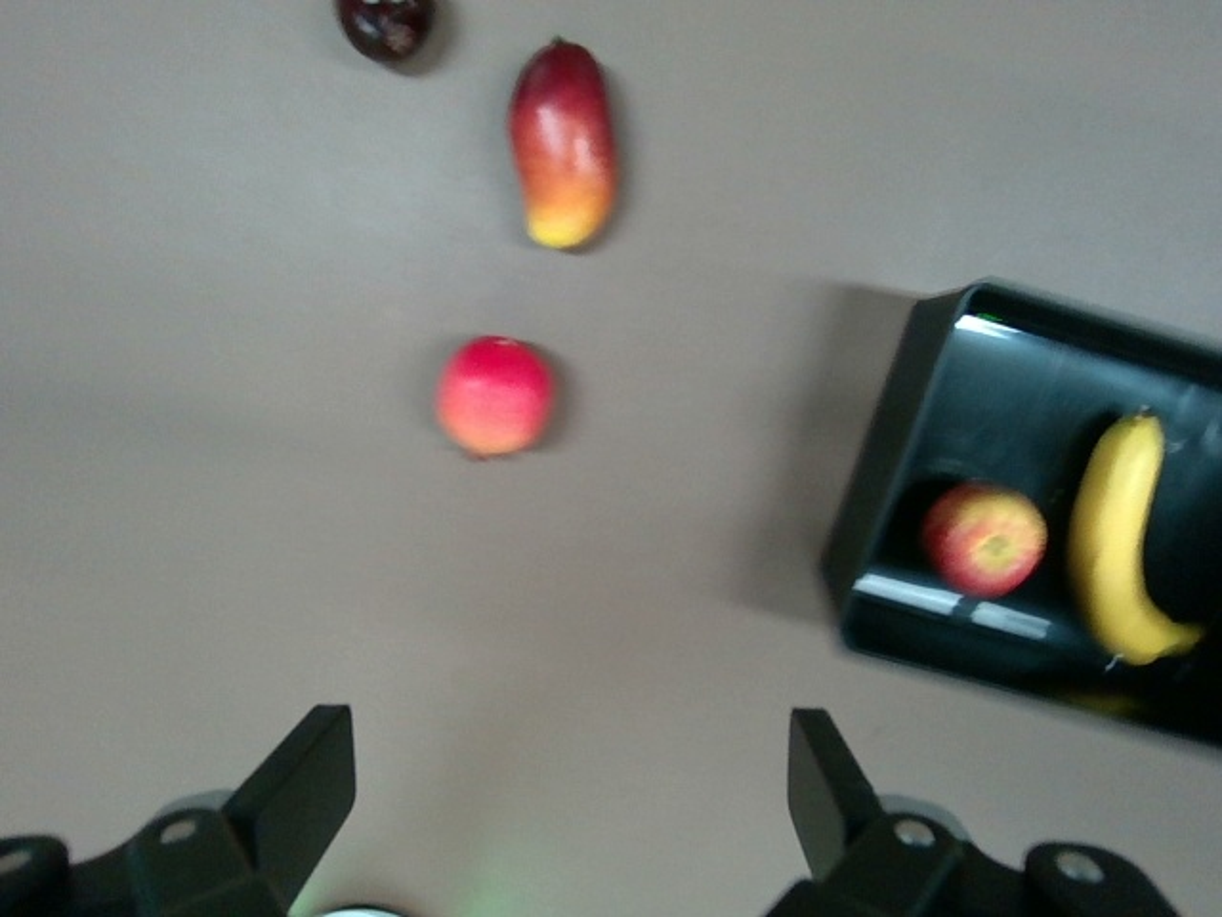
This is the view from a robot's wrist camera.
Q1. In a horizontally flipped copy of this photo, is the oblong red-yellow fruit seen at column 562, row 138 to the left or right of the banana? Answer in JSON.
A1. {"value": "right"}

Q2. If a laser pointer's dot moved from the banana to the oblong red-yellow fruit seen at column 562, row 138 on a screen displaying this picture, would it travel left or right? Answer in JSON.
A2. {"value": "left"}

